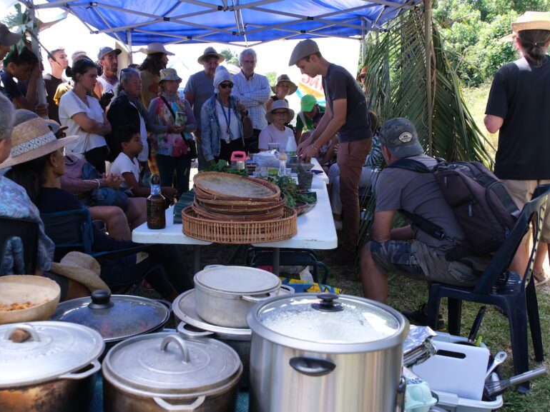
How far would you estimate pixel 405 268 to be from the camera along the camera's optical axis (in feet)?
9.84

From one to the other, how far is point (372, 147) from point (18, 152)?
3902mm

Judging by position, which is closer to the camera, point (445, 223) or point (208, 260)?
point (445, 223)

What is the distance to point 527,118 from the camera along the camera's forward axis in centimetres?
367

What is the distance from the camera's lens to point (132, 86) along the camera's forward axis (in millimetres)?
5347

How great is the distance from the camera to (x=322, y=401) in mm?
1127

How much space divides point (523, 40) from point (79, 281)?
128 inches

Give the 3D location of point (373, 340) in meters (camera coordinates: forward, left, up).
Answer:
(1.19, -0.22, -0.30)

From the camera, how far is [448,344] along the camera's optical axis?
212 cm

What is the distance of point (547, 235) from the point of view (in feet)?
12.4

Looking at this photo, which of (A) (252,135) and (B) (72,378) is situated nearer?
(B) (72,378)

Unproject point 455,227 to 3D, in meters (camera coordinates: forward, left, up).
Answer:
(2.89, -0.98, -0.12)

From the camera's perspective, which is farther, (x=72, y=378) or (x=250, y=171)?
(x=250, y=171)

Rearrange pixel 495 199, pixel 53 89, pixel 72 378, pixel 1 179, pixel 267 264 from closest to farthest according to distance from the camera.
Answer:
1. pixel 72 378
2. pixel 1 179
3. pixel 495 199
4. pixel 267 264
5. pixel 53 89

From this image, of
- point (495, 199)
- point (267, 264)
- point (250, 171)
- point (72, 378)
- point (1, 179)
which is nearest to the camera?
point (72, 378)

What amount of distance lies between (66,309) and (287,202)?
1.52 metres

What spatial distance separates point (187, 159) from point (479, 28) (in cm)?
2108

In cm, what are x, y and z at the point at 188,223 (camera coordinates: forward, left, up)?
(242, 40, -8)

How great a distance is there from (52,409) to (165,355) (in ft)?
0.85

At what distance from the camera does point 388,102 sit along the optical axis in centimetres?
488

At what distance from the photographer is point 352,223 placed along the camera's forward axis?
203 inches

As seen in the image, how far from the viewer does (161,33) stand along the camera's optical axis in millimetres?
9181

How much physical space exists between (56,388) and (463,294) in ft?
7.30
